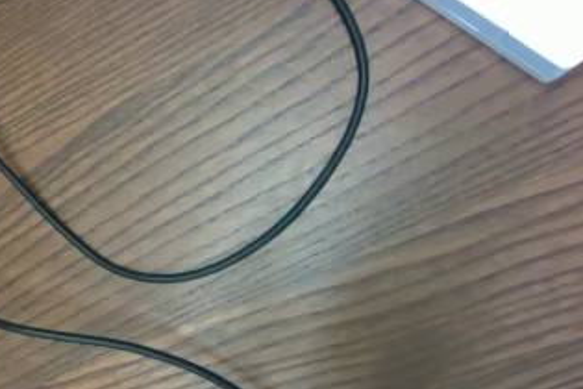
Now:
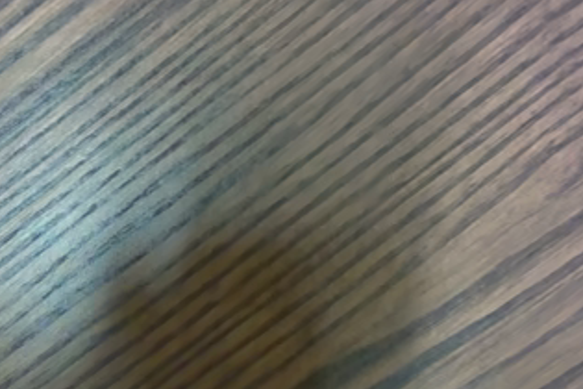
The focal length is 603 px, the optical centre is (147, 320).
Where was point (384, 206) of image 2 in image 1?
out of view
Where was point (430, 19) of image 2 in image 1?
out of view
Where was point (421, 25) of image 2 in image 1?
out of view
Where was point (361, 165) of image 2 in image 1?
out of view
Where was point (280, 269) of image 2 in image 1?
out of view
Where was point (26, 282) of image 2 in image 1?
out of view
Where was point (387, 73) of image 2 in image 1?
out of view
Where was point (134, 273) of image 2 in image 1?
out of view
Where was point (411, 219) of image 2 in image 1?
out of view
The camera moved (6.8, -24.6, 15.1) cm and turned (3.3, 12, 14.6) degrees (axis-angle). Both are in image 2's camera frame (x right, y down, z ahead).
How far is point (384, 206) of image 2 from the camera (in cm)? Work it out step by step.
In image 1: out of view, so can't triangulate
Depth ≈ 12.3 cm
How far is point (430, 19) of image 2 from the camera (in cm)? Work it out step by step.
In image 1: out of view, so can't triangulate
Depth ≈ 12.0 cm
